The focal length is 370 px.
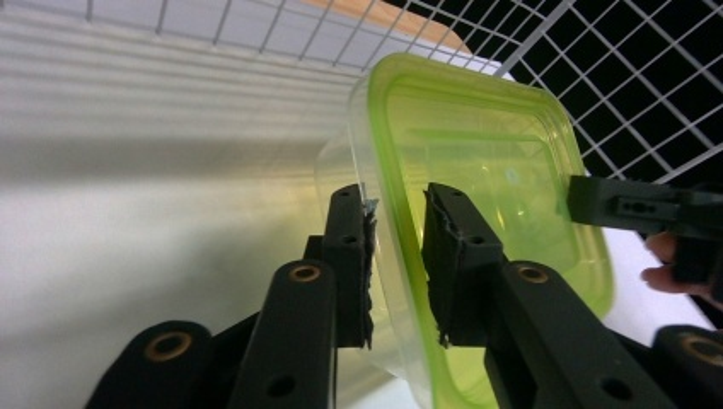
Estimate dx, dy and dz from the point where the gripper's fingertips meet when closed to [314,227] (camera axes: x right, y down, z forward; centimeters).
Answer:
(-3.0, 0.2, 4.5)

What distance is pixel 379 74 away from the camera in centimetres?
11.7

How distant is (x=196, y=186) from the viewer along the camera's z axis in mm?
138

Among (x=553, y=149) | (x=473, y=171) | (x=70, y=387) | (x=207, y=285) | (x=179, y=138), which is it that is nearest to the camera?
(x=70, y=387)

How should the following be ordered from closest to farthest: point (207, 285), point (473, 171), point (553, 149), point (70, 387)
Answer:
point (70, 387)
point (207, 285)
point (473, 171)
point (553, 149)

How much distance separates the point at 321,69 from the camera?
0.229m

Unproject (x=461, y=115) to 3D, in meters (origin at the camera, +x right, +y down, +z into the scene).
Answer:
(0.047, -0.042, 0.173)

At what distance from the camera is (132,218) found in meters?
0.119

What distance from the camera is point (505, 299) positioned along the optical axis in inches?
2.61

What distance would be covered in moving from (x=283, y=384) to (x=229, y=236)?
94mm

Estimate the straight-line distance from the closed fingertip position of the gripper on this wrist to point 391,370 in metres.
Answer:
0.068

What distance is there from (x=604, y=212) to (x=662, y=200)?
0.083 ft

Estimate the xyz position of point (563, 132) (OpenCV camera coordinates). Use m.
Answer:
(0.107, -0.039, 0.195)

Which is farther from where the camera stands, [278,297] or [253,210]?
[253,210]

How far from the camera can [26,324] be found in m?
0.092

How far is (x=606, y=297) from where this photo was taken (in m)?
0.182

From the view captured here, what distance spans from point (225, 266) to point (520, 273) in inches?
3.81

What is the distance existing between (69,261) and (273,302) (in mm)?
79

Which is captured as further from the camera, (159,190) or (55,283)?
(159,190)

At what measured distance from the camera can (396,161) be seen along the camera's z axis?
0.339 ft

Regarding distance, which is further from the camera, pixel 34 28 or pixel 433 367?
pixel 34 28

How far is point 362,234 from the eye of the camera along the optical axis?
0.269 ft

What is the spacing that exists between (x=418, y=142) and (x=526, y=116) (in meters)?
0.079

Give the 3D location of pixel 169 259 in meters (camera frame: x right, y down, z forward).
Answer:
(-0.062, 0.018, 0.119)

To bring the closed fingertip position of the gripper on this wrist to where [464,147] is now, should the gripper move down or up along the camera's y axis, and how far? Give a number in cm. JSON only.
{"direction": "up", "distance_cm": 3.4}

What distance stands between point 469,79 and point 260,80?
104 millimetres

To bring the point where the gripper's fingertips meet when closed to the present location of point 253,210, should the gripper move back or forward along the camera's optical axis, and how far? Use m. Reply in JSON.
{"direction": "forward", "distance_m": 0.032}
